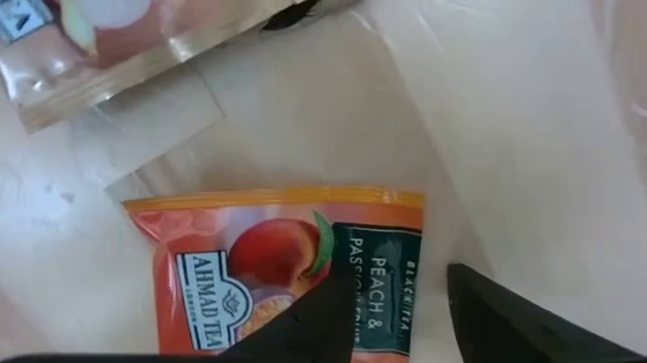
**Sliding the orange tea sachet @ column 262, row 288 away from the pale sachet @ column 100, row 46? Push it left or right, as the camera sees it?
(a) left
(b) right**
(b)

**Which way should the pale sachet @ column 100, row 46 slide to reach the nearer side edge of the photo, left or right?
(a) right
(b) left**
(b)

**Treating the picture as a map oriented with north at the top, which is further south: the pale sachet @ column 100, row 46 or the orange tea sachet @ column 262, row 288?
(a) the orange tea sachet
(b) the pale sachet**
(a)

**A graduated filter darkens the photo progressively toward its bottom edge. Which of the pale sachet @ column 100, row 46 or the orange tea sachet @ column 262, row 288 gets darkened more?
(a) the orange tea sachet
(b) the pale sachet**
(a)

